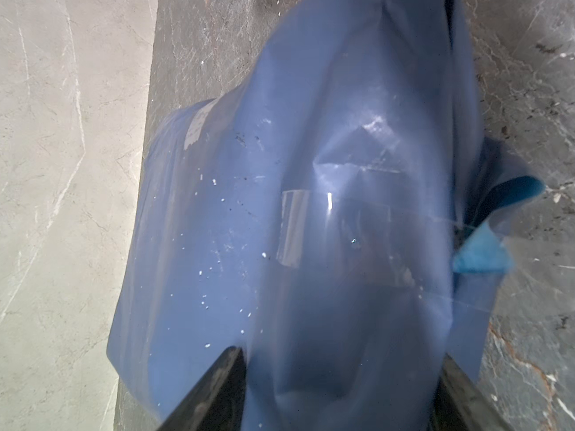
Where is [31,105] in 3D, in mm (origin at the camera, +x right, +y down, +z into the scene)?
(-322, -134, 431)

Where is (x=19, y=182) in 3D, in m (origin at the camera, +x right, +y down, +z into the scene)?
(-0.315, -0.039, 0.409)

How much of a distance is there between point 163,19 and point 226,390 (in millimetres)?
535

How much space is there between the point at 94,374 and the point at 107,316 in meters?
0.062

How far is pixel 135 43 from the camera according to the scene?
0.533 meters

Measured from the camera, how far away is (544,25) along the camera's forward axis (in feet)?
0.347

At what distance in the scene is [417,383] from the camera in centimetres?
7.1

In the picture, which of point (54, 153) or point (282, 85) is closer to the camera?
point (282, 85)

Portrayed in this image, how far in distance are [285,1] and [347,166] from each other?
234 mm

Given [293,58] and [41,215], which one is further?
[41,215]

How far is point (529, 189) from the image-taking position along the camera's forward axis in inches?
4.06

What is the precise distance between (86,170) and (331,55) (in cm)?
46.7

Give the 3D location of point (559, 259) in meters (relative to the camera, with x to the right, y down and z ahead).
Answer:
(0.099, 0.015, 0.094)

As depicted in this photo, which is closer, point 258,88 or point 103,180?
point 258,88

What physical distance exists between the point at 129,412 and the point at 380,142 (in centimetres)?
36.9

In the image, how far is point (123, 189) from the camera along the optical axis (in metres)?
0.477

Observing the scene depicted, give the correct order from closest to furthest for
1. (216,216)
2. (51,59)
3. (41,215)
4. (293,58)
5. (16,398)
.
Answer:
(293,58), (216,216), (16,398), (41,215), (51,59)

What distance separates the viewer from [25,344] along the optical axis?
382 mm

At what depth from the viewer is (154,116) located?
426mm

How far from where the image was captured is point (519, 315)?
0.101 meters

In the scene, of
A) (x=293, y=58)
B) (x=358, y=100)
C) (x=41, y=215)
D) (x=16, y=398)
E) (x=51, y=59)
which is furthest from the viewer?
(x=51, y=59)

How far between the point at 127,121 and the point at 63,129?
0.260ft

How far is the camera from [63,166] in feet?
1.440
